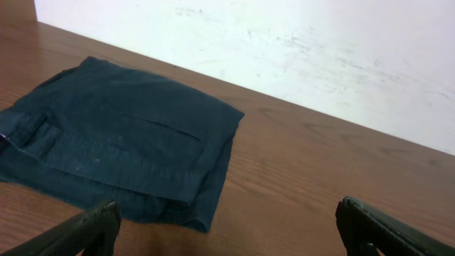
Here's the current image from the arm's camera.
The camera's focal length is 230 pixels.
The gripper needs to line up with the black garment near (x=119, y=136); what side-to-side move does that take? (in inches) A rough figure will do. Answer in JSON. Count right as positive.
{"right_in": -5}
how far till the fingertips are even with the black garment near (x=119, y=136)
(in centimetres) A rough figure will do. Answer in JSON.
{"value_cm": 17}
